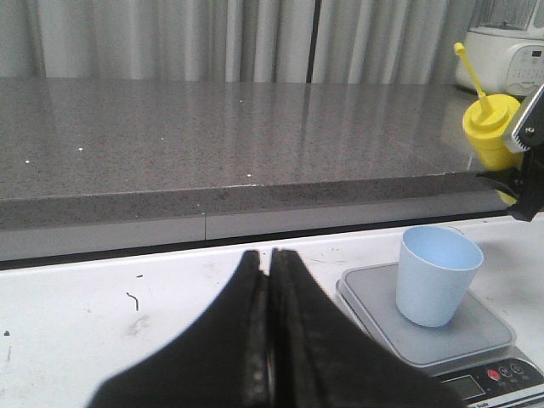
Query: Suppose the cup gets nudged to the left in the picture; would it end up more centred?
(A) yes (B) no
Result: (A) yes
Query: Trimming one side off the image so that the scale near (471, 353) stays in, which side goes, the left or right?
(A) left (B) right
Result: (A) left
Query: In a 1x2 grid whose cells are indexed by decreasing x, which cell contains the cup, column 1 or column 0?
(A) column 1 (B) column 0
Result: (B) column 0
